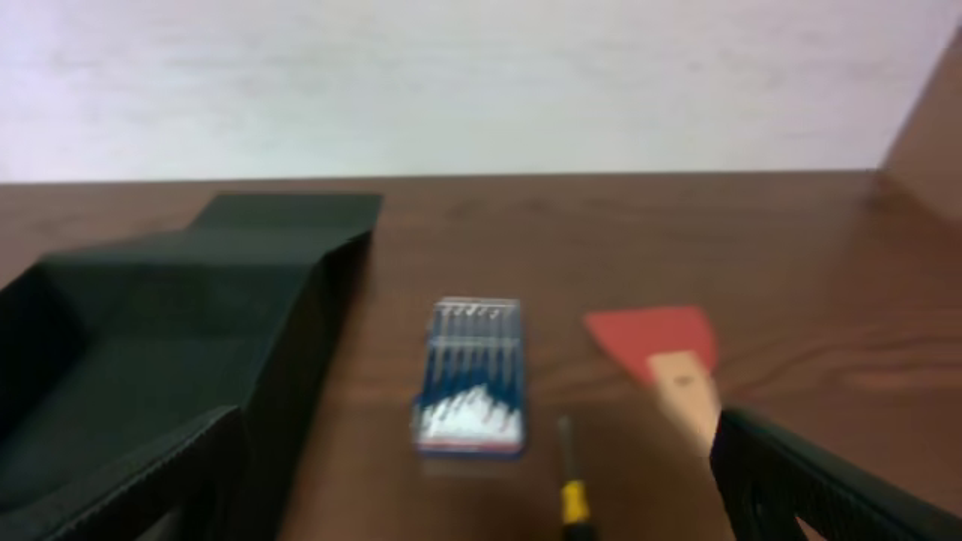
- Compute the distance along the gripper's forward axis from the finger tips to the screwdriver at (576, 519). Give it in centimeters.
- 11.5 centimeters
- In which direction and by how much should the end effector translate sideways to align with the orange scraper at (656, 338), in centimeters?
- Right 13.6 centimeters
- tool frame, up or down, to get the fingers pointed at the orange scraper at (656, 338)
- Down
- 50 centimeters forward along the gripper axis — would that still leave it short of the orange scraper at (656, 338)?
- No
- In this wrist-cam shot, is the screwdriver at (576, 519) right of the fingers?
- Yes
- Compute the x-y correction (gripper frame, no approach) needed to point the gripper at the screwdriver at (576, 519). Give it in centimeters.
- Right 5.4 centimeters; down 16.6 centimeters
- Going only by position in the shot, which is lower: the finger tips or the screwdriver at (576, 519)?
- The screwdriver at (576, 519)
